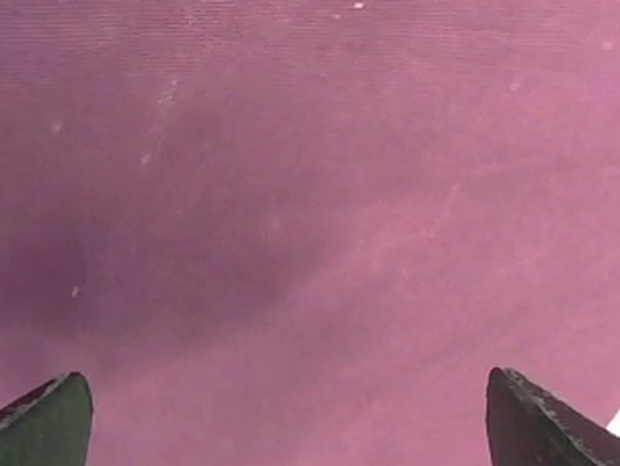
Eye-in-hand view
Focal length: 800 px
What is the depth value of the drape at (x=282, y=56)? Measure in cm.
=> It's roughly 15.4 centimeters from the lens.
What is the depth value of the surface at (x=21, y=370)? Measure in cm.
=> It's roughly 16.4 centimeters from the lens.
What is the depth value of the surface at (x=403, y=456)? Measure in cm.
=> It's roughly 22.6 centimeters from the lens.
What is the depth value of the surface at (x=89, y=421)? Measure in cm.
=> It's roughly 14.8 centimeters from the lens.
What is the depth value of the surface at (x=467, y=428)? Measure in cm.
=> It's roughly 23.2 centimeters from the lens.
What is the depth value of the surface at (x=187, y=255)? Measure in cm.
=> It's roughly 16.7 centimeters from the lens.
